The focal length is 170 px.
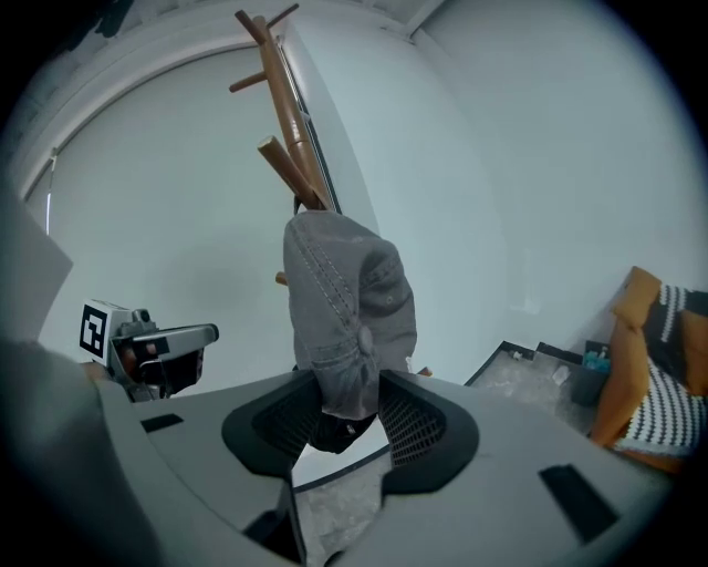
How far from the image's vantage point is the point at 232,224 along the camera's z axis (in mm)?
527

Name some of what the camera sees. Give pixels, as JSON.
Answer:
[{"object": "cap", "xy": [347, 305]}, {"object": "rack", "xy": [293, 122]}]

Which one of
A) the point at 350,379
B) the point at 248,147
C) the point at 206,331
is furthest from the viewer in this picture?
the point at 248,147

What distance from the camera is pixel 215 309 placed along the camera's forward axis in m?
0.53

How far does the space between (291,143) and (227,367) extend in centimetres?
80.7

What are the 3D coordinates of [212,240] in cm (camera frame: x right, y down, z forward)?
(-52.6, -16.1, 50.4)

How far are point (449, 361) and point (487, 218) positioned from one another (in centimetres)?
80.7

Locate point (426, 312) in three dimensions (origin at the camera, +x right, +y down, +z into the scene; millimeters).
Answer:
(290, 116, 634)

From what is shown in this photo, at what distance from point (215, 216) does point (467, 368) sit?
1.51 meters

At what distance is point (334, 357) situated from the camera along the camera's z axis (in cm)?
9.2

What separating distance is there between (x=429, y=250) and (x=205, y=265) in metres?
0.85

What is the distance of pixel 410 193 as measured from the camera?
0.54 meters

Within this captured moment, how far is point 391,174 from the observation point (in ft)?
1.64

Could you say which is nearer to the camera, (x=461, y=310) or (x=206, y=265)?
(x=206, y=265)

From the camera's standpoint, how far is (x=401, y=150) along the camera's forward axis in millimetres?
502

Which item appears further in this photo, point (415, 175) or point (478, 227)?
point (478, 227)

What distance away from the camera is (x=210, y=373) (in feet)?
1.76

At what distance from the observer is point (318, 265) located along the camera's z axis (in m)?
0.10
